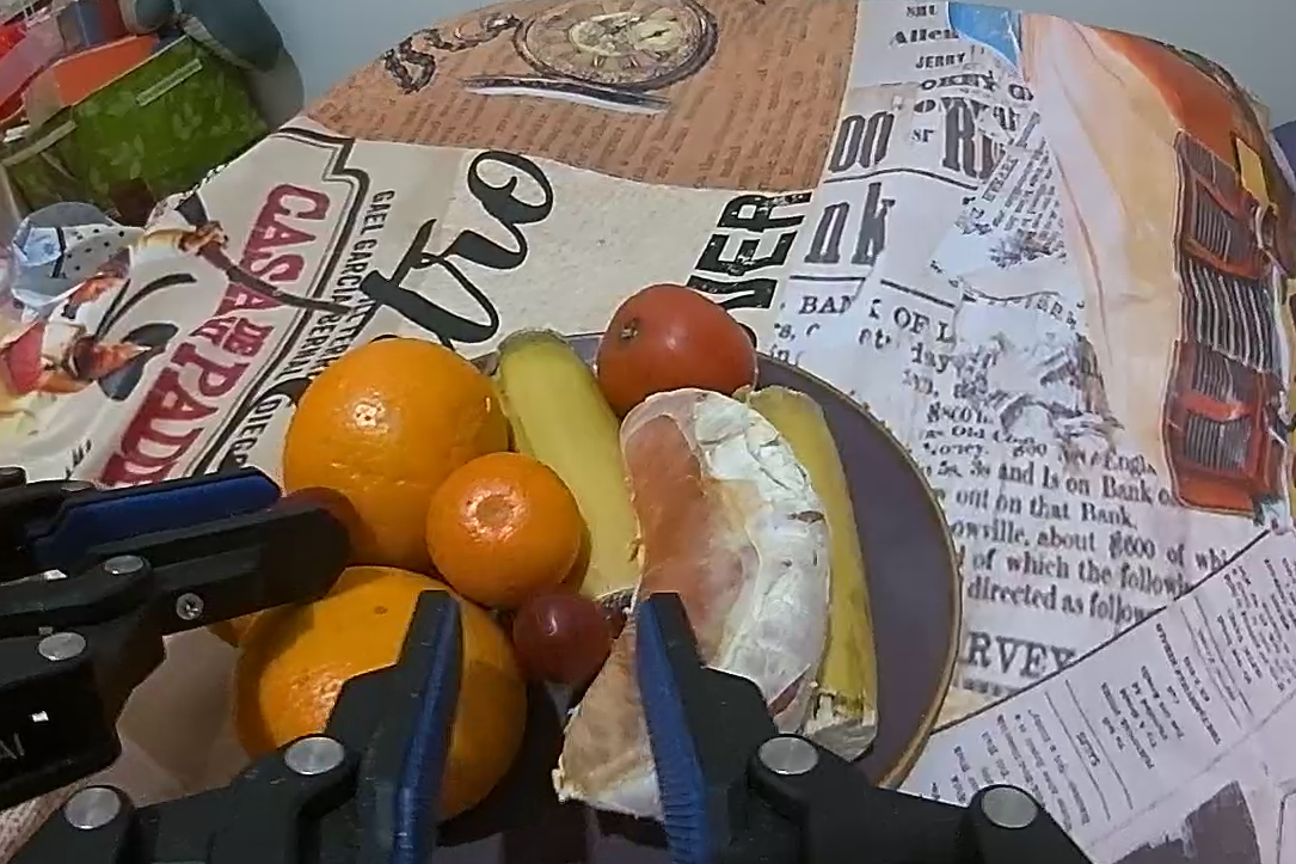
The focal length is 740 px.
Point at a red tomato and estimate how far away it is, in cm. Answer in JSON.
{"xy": [667, 339], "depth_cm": 21.2}
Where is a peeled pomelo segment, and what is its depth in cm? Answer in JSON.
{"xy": [732, 522], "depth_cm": 13.7}
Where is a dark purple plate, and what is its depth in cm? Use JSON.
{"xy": [527, 851], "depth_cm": 14.2}
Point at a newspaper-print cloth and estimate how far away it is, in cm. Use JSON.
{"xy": [1031, 237], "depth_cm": 25.0}
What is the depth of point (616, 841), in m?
0.14
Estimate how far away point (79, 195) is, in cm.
123.4
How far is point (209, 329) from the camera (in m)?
0.34
